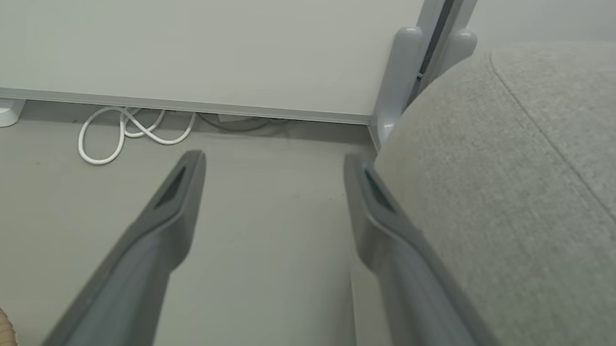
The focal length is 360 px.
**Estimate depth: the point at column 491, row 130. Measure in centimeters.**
19

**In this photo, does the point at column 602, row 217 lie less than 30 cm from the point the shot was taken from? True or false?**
true

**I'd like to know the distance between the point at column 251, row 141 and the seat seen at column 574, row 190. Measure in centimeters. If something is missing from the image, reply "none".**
55

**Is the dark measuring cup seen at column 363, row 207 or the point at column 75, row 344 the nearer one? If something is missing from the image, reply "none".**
none

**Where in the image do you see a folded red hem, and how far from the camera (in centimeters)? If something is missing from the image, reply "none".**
none

